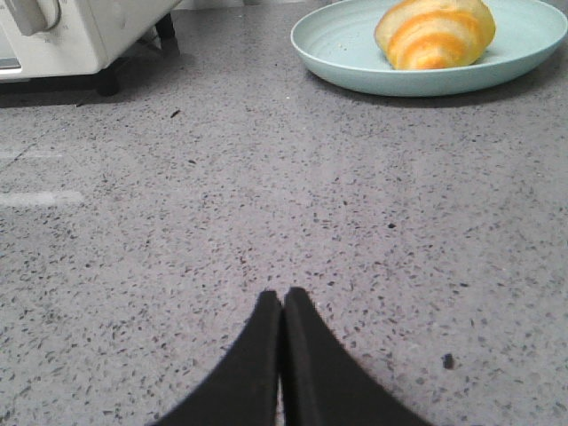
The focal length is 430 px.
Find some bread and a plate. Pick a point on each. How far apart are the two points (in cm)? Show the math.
Bread: at (421, 35), depth ≈ 29.5 cm
Plate: at (332, 37), depth ≈ 39.9 cm
Difference in the image plane ≈ 6.2 cm
Depth difference = 39.9 - 29.5 = 10.4 cm
Straight-line distance = √(difference in the image plane² + depth difference²) = √(6.2² + 10.4²) = 12.1 cm
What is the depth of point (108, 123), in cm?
32.0
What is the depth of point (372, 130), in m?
0.272
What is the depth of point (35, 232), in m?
0.226
